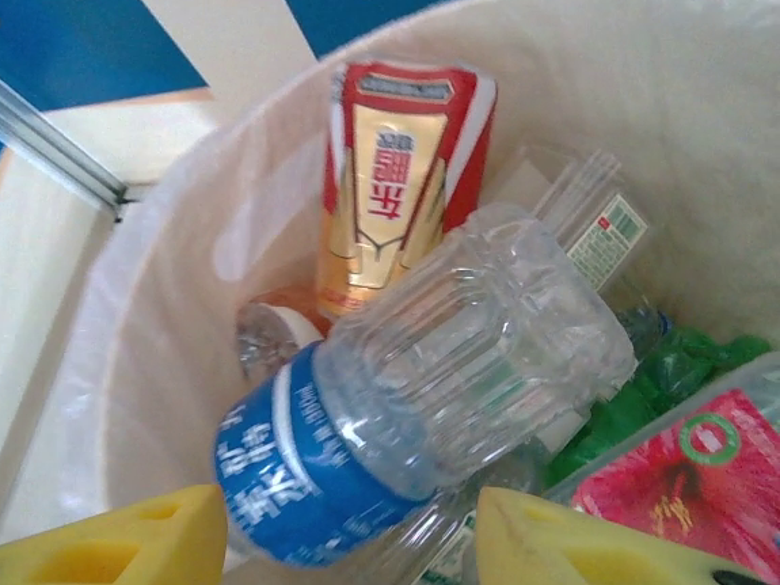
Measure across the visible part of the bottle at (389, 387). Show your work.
True span ≈ 5.8 cm
Opposite edges: (338, 323), (463, 481)
Span in the image = sqrt((463 - 338)^2 + (481 - 323)^2) = 201 px
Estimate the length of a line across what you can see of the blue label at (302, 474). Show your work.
True span ≈ 5.6 cm
Opposite edges: (248, 396), (354, 548)
Span in the image = sqrt((354 - 248)^2 + (548 - 396)^2) = 185 px
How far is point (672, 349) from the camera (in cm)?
24.3
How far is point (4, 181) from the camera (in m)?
0.627
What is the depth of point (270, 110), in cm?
21.4
